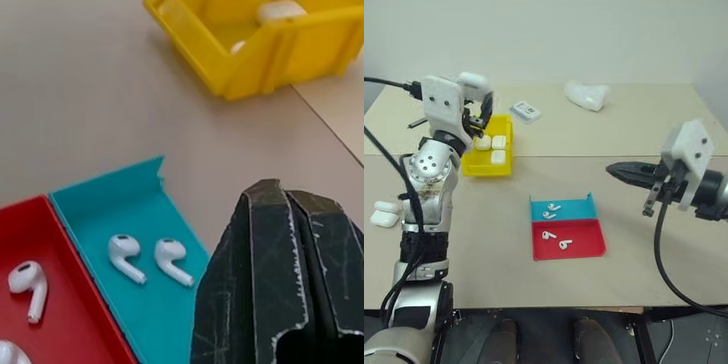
From the look of it, point (140, 41) is 41 cm from the camera.
Straight-line distance, point (220, 95) to point (286, 215): 32 cm.
Point (140, 41) lies at a distance from point (315, 173) of about 18 cm.
The estimated depth of point (220, 95) from the camera is 38 cm.
Looking through the camera, point (214, 124) is about 36 cm away.
Point (286, 215) has a depth from the camera of 7 cm.
